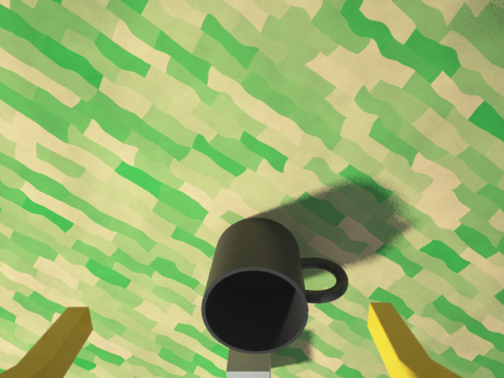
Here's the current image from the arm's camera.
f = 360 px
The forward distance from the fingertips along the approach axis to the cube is 172 mm.
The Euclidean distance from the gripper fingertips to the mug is 227 mm.
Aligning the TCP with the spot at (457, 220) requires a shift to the right.
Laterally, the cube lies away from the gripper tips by 5 mm right.
